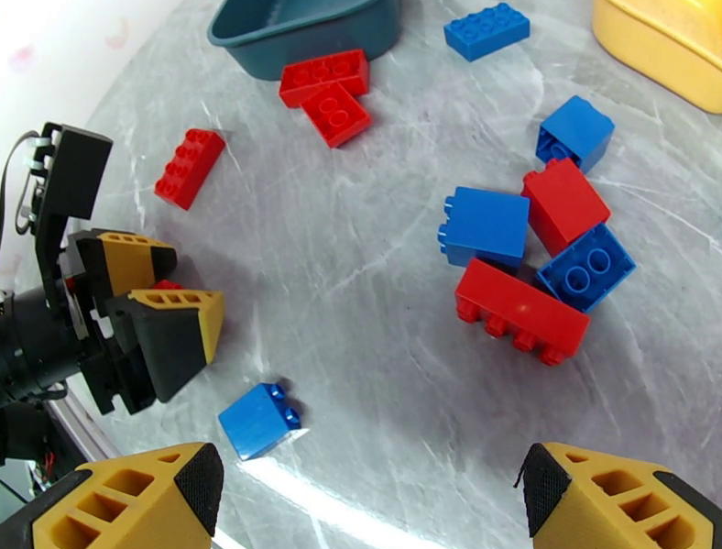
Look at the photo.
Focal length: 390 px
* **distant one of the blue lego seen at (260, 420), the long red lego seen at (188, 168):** the long red lego
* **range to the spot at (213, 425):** 21.9 cm
